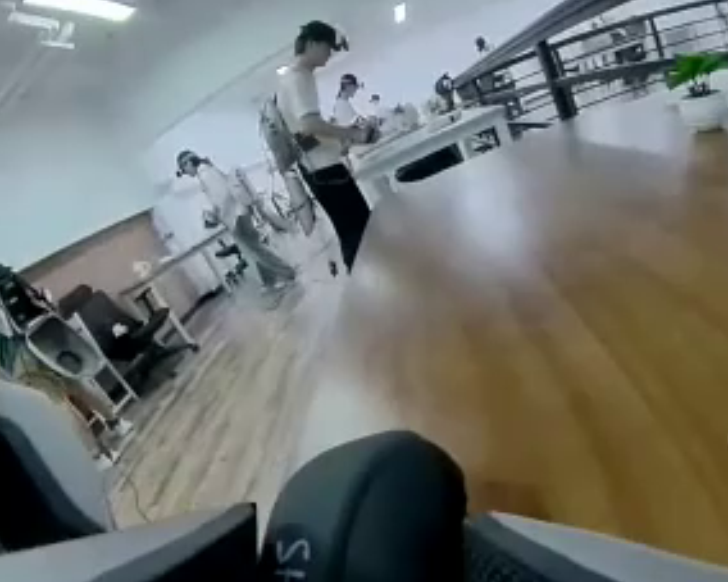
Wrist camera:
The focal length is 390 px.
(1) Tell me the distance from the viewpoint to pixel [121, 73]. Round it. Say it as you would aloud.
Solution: Three hundred seventy-five centimetres
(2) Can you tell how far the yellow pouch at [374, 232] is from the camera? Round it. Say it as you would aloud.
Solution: No yellow pouch in this image
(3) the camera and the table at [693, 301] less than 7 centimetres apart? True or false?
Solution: False
